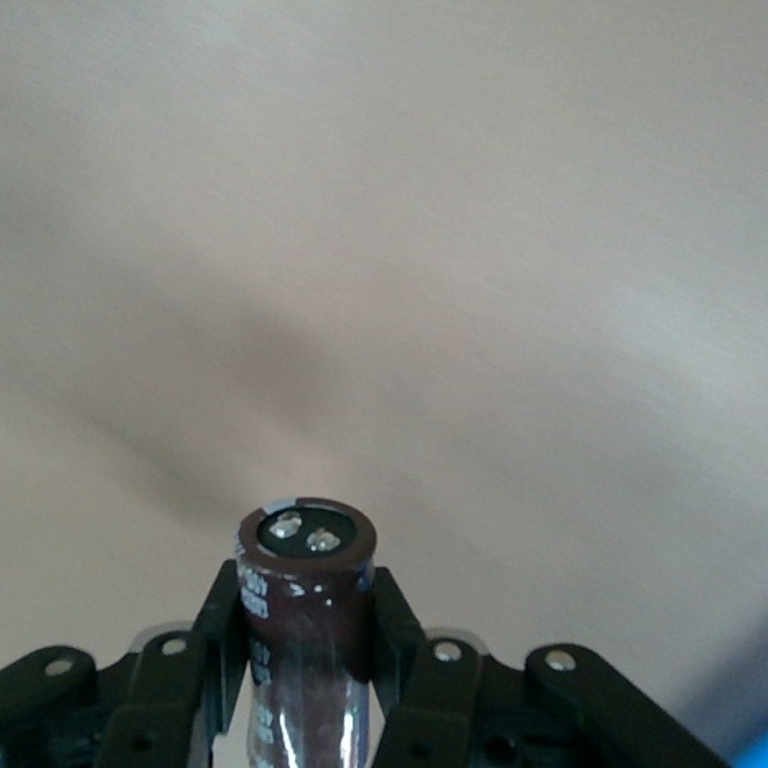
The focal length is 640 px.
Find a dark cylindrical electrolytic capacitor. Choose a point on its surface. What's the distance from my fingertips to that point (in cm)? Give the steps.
Where the fingertips would meet: at (309, 621), depth ≈ 16.4 cm
Dark cylindrical electrolytic capacitor: at (305, 549), depth ≈ 13.9 cm
Ahead = object depth - fingertip depth = 13.9 - 16.4 = -2.5 cm
Right of the fingertips ≈ 0.1 cm
Down from the fingertips ≈ -2.5 cm
Total distance = √(ahead² + right² + down²) = √((-2.5)² + 0.1² + (-2.5)²) = 3.5 cm
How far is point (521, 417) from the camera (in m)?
0.213
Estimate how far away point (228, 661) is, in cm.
13.2
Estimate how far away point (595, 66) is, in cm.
18.0
